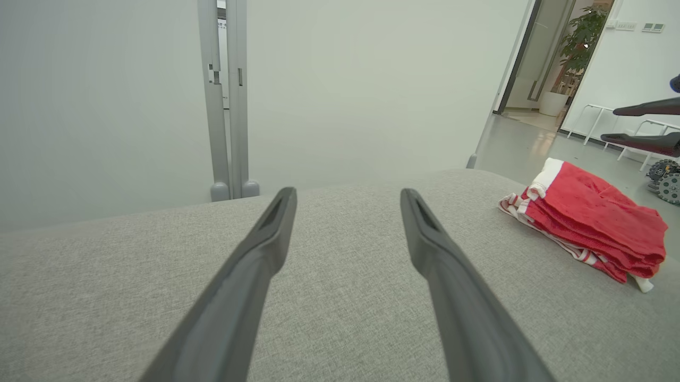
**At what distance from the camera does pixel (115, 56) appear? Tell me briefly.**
Pixel (115, 56) sits 44 centimeters from the camera.

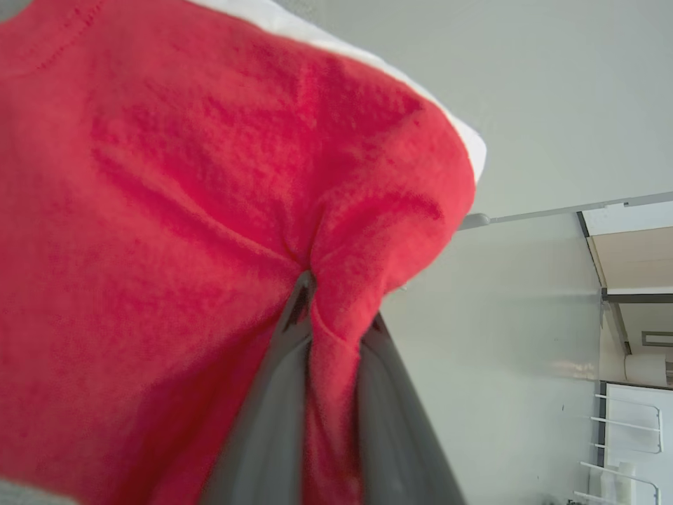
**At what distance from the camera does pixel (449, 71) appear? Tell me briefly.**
Pixel (449, 71) sits 58 centimeters from the camera.

